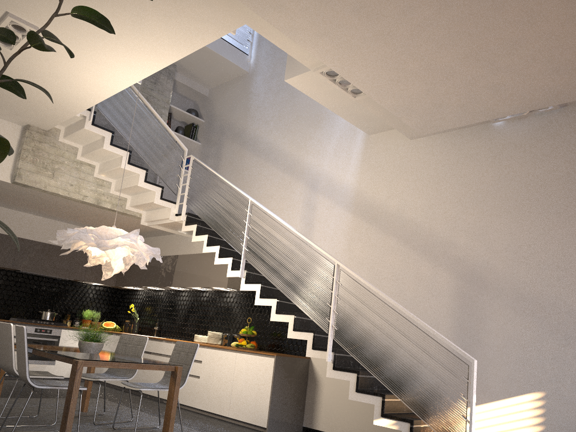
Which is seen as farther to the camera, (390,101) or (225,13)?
(390,101)

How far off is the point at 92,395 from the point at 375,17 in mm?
6151

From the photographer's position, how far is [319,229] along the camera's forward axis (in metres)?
6.71

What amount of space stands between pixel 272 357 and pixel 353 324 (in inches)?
59.6

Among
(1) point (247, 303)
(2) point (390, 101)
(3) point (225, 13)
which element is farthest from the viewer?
(1) point (247, 303)

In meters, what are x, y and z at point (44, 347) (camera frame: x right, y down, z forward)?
(-2.43, 1.31, 4.98)

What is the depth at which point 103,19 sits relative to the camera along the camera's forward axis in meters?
2.19

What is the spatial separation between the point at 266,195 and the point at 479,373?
4.02 metres

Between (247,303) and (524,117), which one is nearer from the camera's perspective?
(524,117)

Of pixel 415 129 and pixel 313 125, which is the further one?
pixel 313 125

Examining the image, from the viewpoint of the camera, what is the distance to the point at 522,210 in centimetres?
493

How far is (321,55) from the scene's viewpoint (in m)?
4.34

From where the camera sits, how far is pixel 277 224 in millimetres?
5896

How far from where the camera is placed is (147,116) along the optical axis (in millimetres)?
7299

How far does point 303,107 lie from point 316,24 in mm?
3618

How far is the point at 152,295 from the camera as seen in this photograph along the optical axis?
29.8 feet

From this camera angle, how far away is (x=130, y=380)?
25.6 feet

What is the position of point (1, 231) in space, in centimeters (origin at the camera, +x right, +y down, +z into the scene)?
(-479, 27, 845)

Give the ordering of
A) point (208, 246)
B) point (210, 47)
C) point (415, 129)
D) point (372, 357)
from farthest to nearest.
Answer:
point (210, 47), point (208, 246), point (415, 129), point (372, 357)

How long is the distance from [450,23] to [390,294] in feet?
9.84

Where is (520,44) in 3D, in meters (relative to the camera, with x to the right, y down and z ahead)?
(1.76, -1.30, 3.90)

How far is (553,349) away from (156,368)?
3.54 m

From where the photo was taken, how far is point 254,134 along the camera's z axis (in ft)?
27.0
